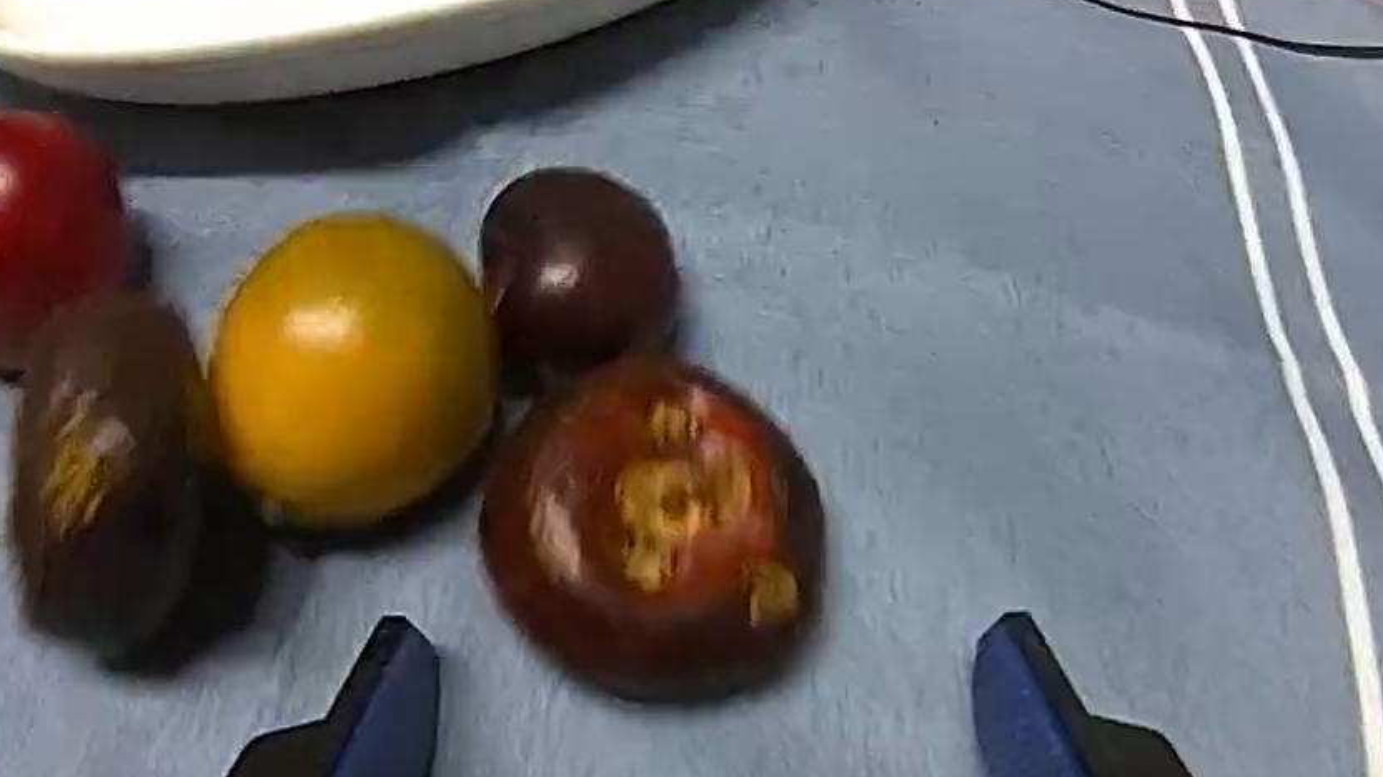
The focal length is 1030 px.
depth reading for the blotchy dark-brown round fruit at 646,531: 11 centimeters
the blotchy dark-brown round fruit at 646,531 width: 4 centimeters
